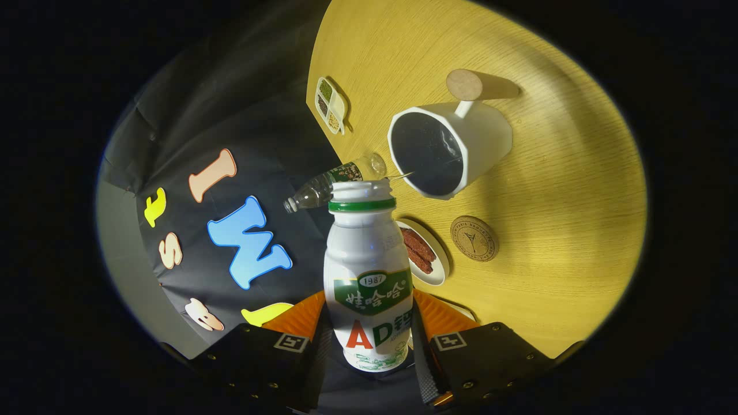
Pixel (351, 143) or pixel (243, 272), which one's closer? pixel (351, 143)
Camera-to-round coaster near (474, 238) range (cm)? 26.9
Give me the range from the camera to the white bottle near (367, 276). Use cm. 9.0
